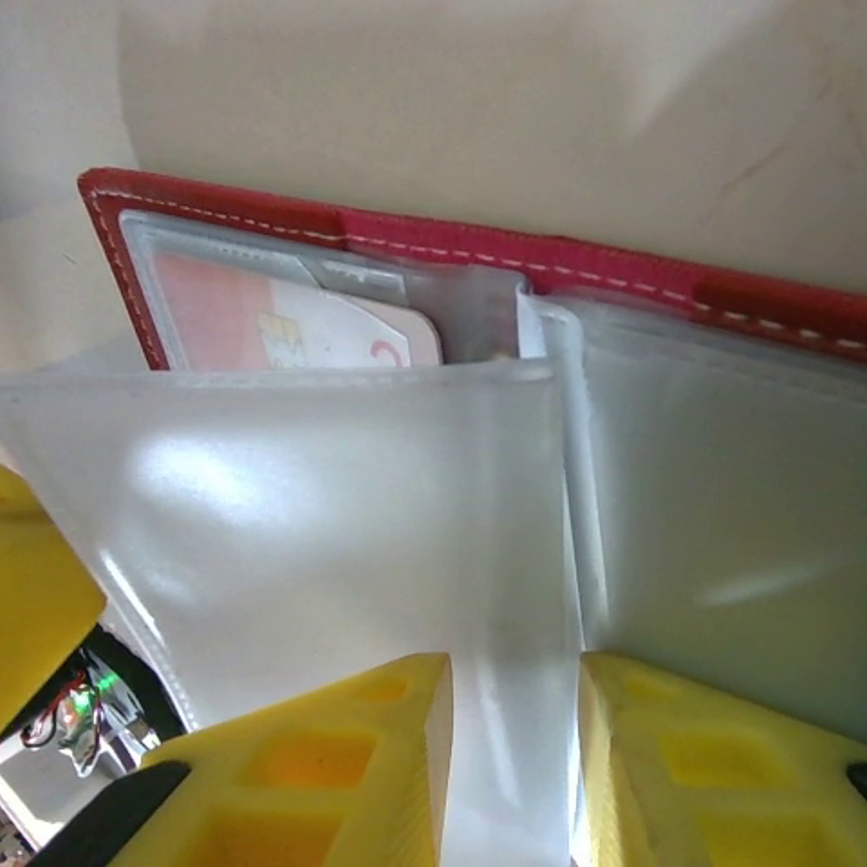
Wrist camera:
How far left/right, up/down and in/out from the fingertips is the holder @ column 801, row 307?
=> right by 0.8 inches, up by 2.2 inches, back by 0.7 inches
